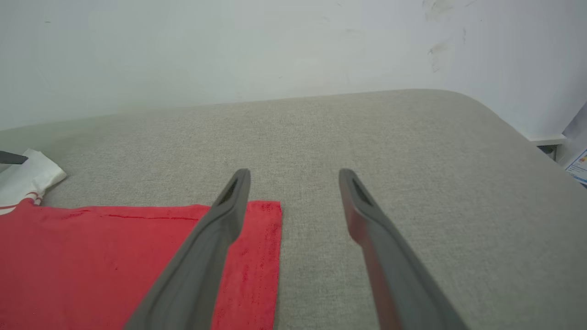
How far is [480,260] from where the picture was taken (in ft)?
0.565

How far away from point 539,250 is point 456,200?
7.1cm

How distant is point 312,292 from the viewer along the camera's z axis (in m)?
0.163

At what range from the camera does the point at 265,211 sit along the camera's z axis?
0.203 m

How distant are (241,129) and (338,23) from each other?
327mm

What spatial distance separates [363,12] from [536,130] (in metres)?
0.658

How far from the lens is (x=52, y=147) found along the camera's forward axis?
34.0 cm

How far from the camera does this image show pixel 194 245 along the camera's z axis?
0.066 meters

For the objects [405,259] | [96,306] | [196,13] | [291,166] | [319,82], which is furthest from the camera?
[319,82]

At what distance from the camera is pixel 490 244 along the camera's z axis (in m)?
0.180

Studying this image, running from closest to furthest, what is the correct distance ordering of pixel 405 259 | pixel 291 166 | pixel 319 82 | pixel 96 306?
1. pixel 405 259
2. pixel 96 306
3. pixel 291 166
4. pixel 319 82

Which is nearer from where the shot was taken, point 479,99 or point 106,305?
point 106,305

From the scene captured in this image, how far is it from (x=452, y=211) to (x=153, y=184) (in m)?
0.308

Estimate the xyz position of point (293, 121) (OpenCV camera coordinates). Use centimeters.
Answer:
(0.1, -6.0, 33.0)

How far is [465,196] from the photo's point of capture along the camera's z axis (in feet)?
0.705

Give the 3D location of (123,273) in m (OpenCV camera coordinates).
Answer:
(-0.140, 0.092, 0.178)

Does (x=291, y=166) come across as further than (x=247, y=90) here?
No

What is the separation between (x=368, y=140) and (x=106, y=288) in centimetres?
29.9

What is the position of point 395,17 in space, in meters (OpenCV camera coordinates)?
(0.214, -0.300, 0.457)

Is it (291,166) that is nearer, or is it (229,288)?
(229,288)

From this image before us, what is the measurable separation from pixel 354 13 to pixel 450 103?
0.866 ft

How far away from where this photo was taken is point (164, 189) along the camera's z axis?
0.800ft

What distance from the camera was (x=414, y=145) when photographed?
272mm
